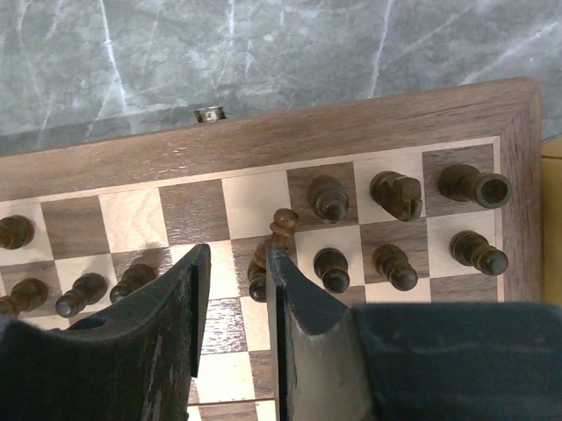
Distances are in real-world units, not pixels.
the spot at pixel 112,176 distance from the spot at pixel 471,326 = 7 inches
sensor-to-spot at pixel 365,96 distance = 8 inches
dist the spot at pixel 259,149 to the spot at pixel 60,286 = 5 inches
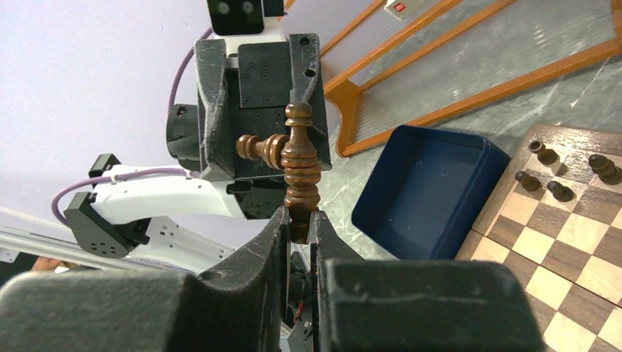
the spot at pixel 261,248 distance from the spot at pixel 565,276 = 12 inches
sensor-to-spot at pixel 360,172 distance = 26 inches
dist the spot at pixel 418,193 to the spot at pixel 360,172 = 7 inches
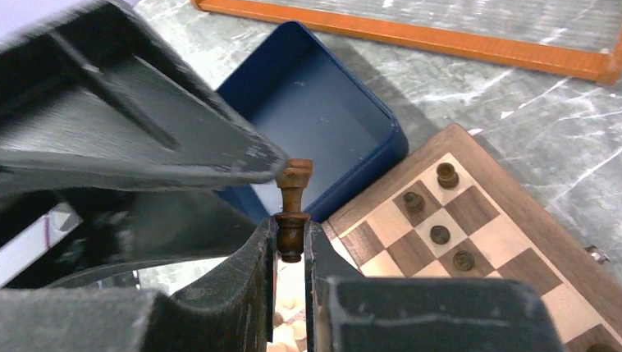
the spot at pixel 235,199 distance from the spot at pixel 585,166 = 13 inches
sensor-to-spot at pixel 290,208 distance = 6 inches
dist the spot at pixel 160,142 to the spot at pixel 206,77 = 16 inches
